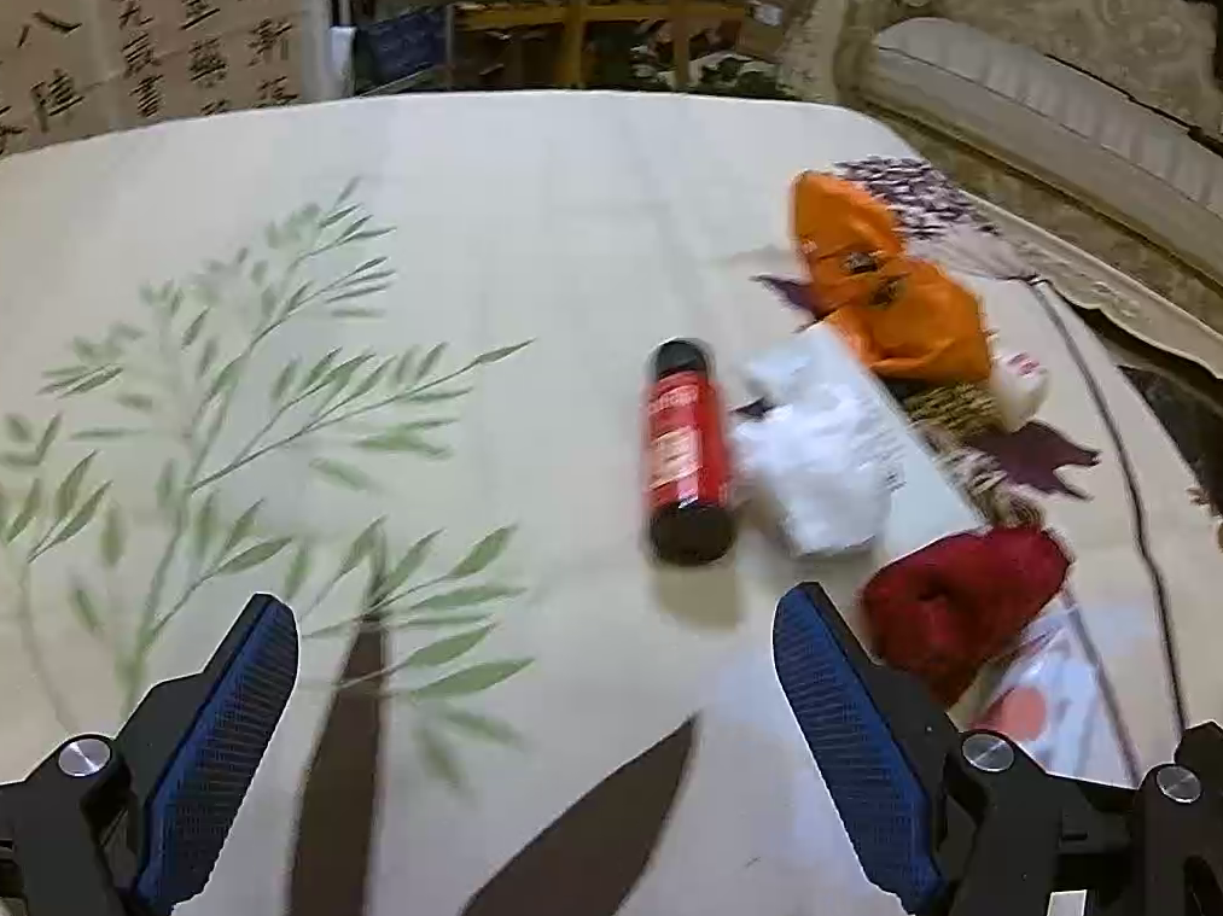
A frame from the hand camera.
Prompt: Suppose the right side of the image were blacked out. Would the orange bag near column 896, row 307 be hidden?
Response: Yes.

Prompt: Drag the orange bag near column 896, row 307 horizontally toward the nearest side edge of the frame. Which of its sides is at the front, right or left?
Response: Right.

